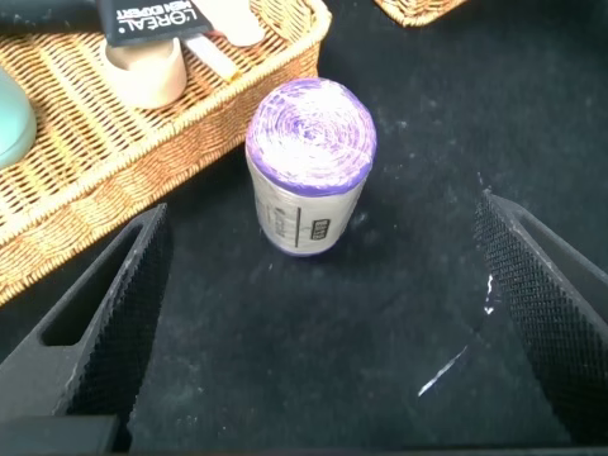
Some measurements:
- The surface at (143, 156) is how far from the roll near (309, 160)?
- Approximately 0.115 m.
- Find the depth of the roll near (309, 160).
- Approximately 0.192 m.
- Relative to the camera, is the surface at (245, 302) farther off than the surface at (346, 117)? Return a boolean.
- True
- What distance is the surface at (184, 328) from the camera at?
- Approximately 0.272 m.
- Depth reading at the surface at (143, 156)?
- Approximately 0.247 m.
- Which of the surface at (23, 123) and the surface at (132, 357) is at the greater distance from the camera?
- The surface at (23, 123).
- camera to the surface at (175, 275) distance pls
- Approximately 0.284 m.
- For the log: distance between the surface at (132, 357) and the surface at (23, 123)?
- Approximately 0.260 m.
